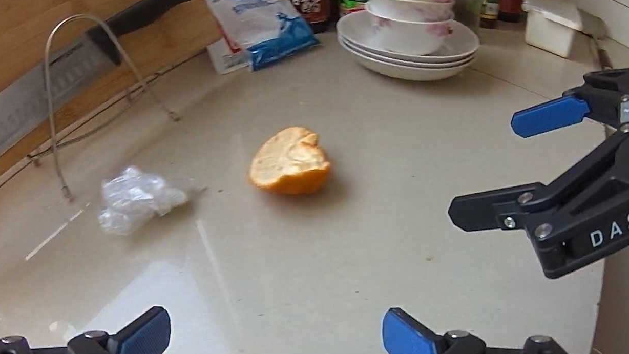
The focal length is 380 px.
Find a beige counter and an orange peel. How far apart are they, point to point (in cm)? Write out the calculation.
Beige counter: at (281, 268), depth ≈ 25.9 cm
Orange peel: at (290, 169), depth ≈ 28.4 cm
Gap across the image ≈ 7.1 cm
Depth gap = 28.4 - 25.9 = 2.5 cm
Straight-line distance = √(gap across the image² + depth gap²) = √(7.1² + 2.5²) = 7.5 cm
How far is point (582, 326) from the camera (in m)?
0.195
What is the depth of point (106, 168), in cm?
35.8
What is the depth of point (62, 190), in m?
0.328
